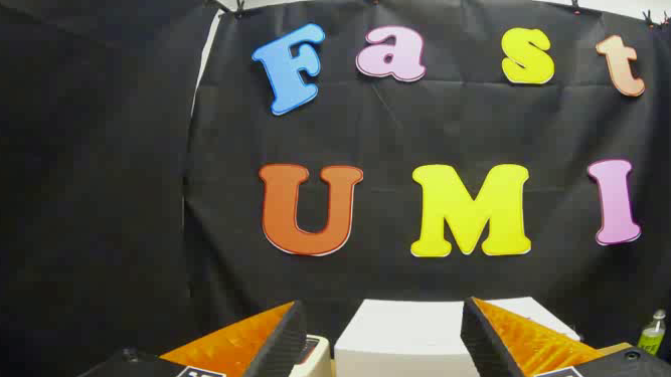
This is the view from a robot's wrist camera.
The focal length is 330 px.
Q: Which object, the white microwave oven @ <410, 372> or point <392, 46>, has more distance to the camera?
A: Point <392, 46>, it's more distant.
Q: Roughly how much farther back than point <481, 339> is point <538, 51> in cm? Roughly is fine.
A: Looks like 71 centimetres.
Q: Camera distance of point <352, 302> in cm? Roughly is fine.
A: Close to 88 centimetres.
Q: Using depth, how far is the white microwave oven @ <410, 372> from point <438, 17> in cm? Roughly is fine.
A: Roughly 114 centimetres in a straight line.
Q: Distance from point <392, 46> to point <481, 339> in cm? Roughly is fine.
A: Best guess: 104 centimetres.
